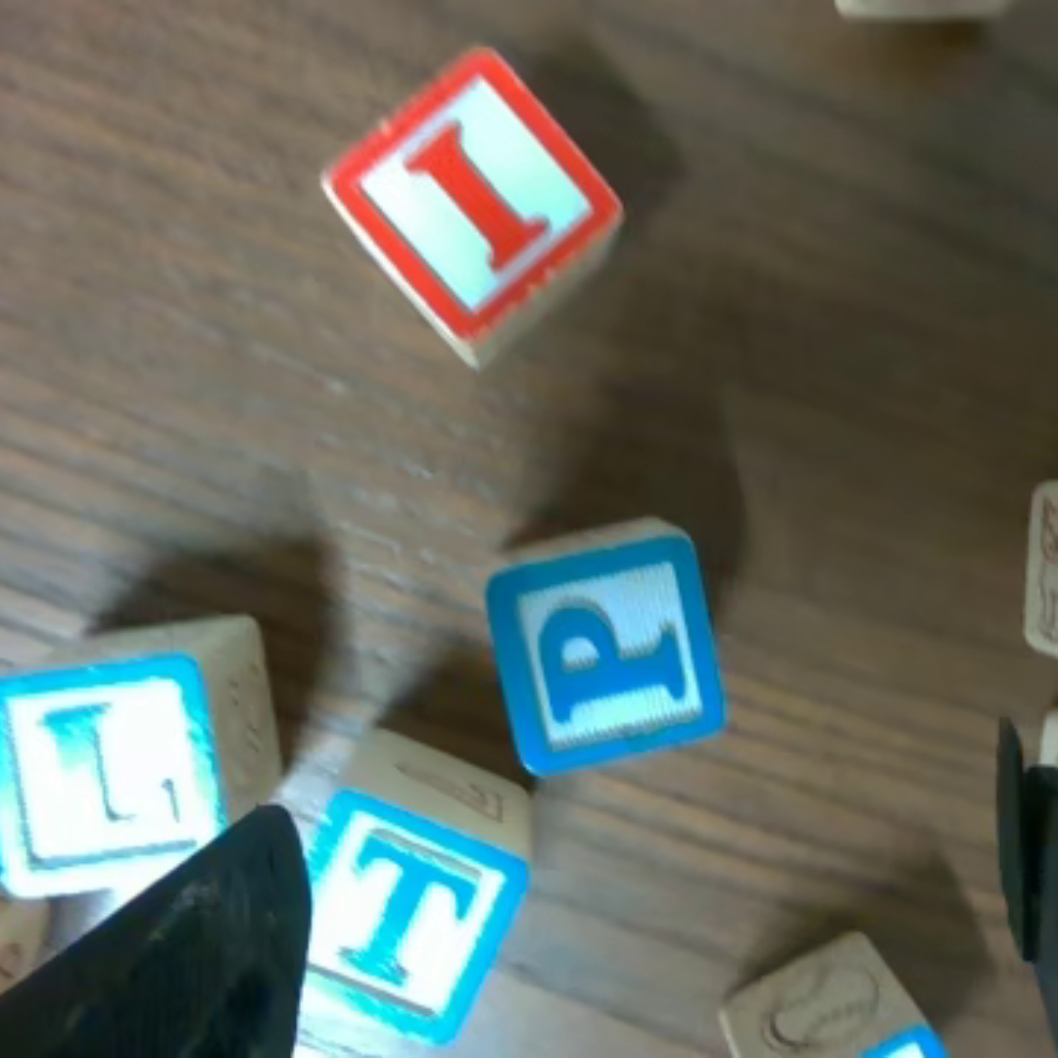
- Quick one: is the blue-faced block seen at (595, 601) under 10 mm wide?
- No
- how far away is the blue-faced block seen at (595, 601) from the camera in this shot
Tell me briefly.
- Estimated at 132 mm.
